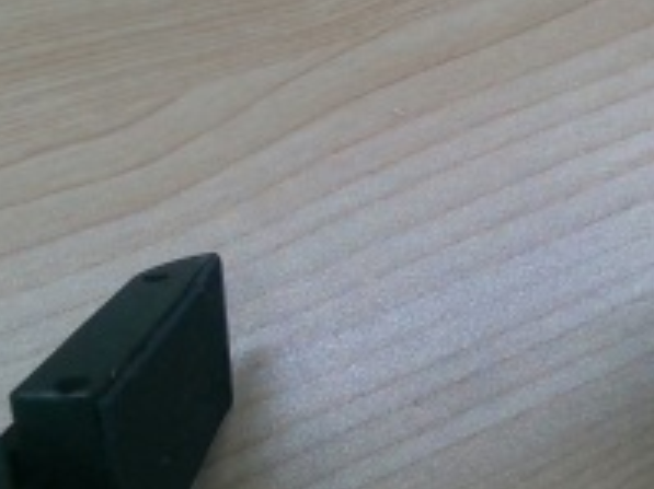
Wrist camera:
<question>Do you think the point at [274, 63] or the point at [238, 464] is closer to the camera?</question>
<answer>point at [238, 464]</answer>
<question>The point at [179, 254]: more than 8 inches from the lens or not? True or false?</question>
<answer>False</answer>
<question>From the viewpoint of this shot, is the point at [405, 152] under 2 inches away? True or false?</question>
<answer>False</answer>
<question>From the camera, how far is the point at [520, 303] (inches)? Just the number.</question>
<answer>4.5</answer>
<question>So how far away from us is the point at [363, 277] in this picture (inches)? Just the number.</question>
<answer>4.7</answer>
